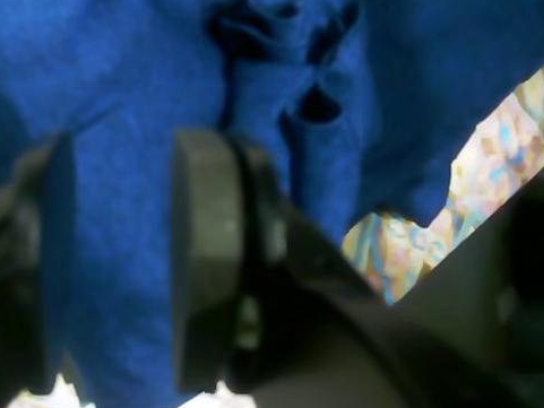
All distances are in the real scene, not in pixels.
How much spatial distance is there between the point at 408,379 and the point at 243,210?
0.115 feet

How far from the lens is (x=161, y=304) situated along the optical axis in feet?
0.637

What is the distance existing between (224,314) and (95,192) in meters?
0.099

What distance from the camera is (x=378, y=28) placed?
1.073ft

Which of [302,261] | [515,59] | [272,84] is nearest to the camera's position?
[302,261]

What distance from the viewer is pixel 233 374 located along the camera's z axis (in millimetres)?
100

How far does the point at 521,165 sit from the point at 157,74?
366mm

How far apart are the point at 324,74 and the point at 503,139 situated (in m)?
0.266

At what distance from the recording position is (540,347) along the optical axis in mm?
2432

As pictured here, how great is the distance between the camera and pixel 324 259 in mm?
90

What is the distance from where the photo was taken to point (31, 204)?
0.089m

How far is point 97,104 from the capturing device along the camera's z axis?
0.580 ft

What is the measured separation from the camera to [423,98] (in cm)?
34.8

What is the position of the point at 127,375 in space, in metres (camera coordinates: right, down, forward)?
(-0.047, 0.056, 0.194)

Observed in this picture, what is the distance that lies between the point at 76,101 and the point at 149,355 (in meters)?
0.085

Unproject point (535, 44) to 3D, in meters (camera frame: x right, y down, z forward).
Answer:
(0.157, -0.098, 0.420)

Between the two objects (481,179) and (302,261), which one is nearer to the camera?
(302,261)

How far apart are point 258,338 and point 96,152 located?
10.4 centimetres

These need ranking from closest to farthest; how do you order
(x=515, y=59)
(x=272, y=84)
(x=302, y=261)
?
(x=302, y=261)
(x=272, y=84)
(x=515, y=59)

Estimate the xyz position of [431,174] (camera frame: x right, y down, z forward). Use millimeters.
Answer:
(81, -16, 353)

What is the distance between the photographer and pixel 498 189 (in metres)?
0.464
